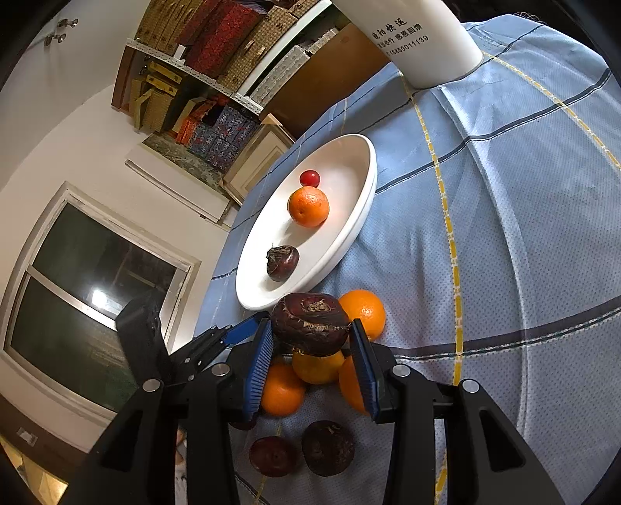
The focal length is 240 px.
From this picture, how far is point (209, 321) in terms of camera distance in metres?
0.485

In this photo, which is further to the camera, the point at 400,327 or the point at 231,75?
the point at 231,75

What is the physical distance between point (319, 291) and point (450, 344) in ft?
0.460

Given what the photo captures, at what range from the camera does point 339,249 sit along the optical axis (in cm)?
19.2

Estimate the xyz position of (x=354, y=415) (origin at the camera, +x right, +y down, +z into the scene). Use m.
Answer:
(0.029, 0.104, 0.140)

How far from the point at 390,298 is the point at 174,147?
1.799m

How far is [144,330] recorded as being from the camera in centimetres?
13.6

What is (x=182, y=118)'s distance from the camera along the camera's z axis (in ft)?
4.035

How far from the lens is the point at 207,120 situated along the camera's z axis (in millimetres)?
1280

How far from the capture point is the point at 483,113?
0.154m

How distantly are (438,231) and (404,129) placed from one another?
0.172 metres

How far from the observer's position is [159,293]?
1302 mm

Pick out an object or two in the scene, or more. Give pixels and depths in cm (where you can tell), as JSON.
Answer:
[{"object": "small red fruit", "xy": [309, 178], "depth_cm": 33.4}, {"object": "dark brown water chestnut", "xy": [310, 328]}, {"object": "white plate", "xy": [349, 229], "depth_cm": 18.6}, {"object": "tall white bottle", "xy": [423, 42]}]

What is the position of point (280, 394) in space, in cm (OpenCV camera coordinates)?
(-2.5, 10.0, 16.4)

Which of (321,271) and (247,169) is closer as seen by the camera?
(321,271)

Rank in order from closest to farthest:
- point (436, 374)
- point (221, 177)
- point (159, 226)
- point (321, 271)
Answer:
point (436, 374) < point (321, 271) < point (159, 226) < point (221, 177)

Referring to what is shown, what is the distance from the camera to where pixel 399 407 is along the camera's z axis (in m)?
0.061

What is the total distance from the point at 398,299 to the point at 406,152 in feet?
0.544
